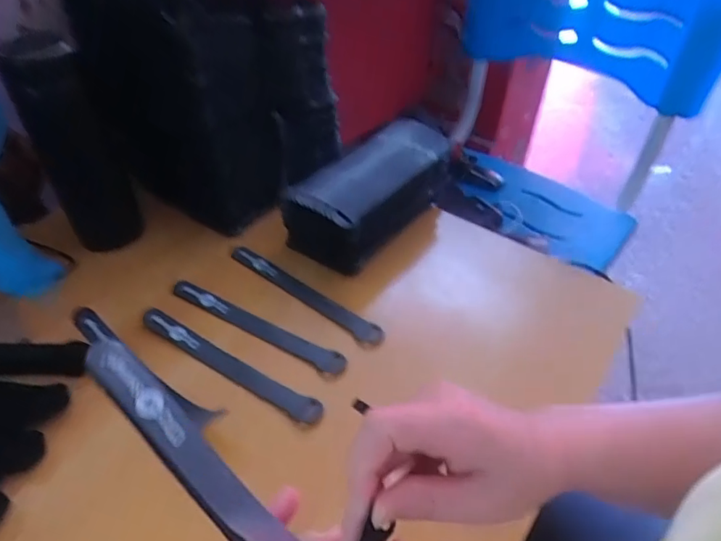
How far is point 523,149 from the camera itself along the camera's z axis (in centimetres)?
168.8

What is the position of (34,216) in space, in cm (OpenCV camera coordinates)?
(-42.1, -7.0, 67.5)

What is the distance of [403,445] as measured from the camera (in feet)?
0.741

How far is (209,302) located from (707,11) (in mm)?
896

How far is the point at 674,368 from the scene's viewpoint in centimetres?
116.2

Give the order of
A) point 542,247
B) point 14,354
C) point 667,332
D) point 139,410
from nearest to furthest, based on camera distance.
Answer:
point 139,410, point 14,354, point 542,247, point 667,332

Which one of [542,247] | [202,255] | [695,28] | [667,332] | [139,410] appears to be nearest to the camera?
[139,410]

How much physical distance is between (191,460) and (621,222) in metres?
0.782

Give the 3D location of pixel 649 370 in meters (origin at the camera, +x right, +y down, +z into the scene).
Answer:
(0.623, 0.217, 1.126)

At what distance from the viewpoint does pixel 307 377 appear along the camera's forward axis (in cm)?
45.4

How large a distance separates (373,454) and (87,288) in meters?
0.460

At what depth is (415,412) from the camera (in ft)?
0.750

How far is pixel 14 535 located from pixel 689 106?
109.5 centimetres

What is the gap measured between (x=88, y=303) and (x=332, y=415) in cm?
29.8

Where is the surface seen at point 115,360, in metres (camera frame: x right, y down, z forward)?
(-0.126, 0.046, 0.269)

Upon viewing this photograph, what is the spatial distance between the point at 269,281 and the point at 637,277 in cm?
127.8

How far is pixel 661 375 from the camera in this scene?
3.743ft

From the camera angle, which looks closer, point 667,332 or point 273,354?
point 273,354

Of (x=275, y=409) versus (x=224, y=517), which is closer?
(x=224, y=517)

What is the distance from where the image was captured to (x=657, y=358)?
1.132 m

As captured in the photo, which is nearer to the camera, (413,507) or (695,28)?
(413,507)

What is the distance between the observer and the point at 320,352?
18.65 inches

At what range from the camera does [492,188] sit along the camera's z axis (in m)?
0.871
